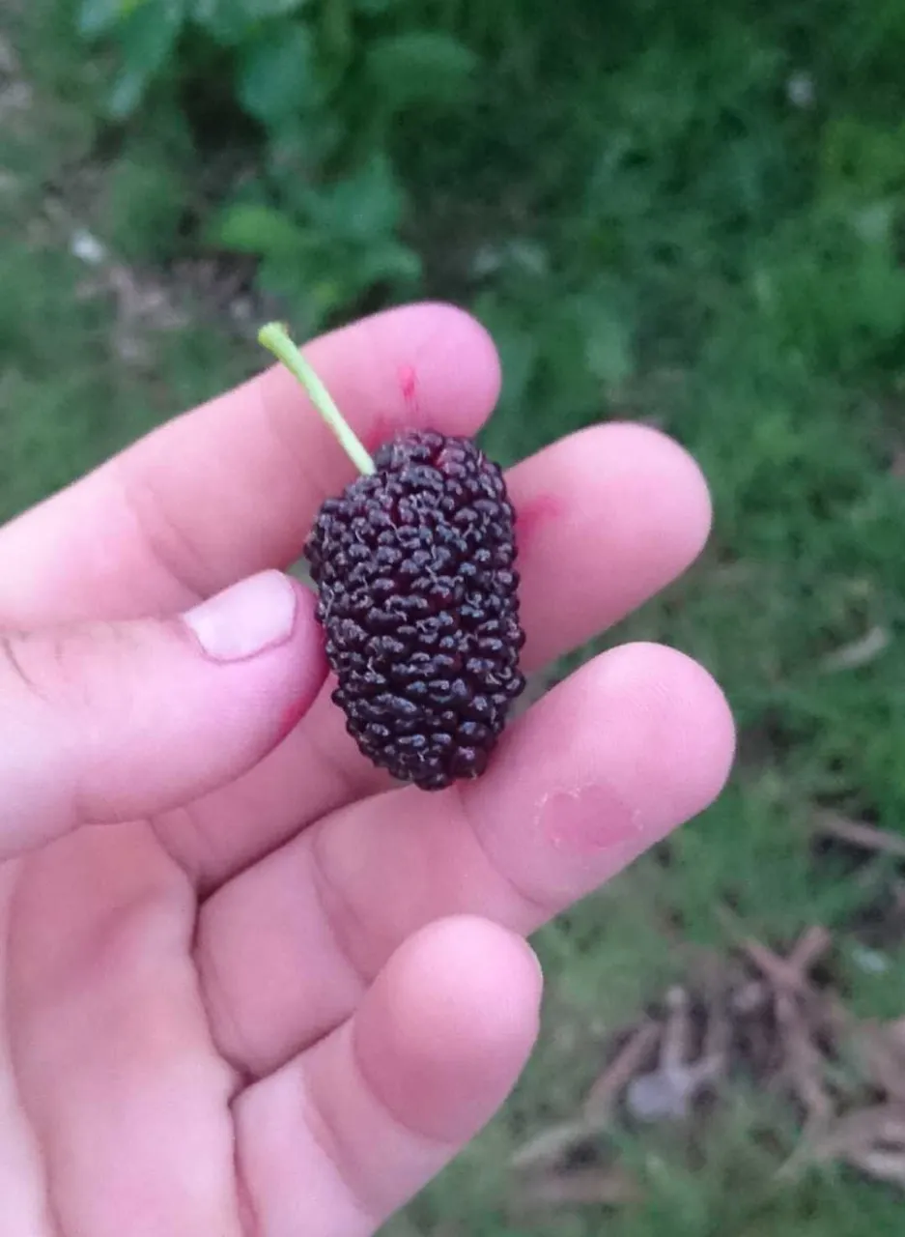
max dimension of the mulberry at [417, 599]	2 in
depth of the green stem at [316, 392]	8 in
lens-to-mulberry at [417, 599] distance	7 in
